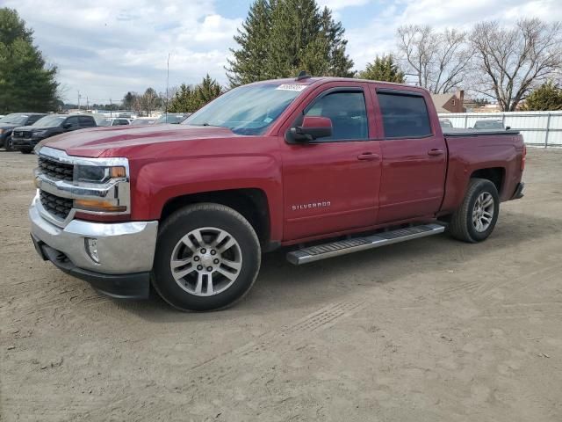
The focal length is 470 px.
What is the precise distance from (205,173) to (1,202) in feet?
20.8

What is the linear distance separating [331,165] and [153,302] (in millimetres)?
1957

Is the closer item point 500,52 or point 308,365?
point 308,365

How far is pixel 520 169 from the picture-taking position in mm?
6484

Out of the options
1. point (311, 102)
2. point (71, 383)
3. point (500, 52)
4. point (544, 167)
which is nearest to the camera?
point (71, 383)

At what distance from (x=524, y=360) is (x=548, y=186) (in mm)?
10090

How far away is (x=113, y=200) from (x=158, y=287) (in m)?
0.75

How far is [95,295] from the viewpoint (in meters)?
4.01

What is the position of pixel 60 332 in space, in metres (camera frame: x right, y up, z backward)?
(-1.58, -0.87, -3.36)

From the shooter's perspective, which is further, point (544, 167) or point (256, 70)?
point (256, 70)

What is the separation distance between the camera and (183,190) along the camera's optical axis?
3.47m

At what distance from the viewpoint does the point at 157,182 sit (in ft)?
11.0

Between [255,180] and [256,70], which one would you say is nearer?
[255,180]

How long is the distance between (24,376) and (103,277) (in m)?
0.79

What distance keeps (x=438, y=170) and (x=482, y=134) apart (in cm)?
111

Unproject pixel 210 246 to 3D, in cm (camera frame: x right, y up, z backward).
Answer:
(-55, -28, -367)

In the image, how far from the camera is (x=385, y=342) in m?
3.33

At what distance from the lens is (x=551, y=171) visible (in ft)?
50.2

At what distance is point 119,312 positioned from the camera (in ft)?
12.2

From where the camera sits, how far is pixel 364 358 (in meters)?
3.11

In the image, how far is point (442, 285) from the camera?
450 cm

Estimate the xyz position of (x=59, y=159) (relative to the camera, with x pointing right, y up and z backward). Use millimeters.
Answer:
(-1644, 381, -3477)

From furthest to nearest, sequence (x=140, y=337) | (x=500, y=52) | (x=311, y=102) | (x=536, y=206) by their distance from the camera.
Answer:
(x=500, y=52) > (x=536, y=206) > (x=311, y=102) > (x=140, y=337)
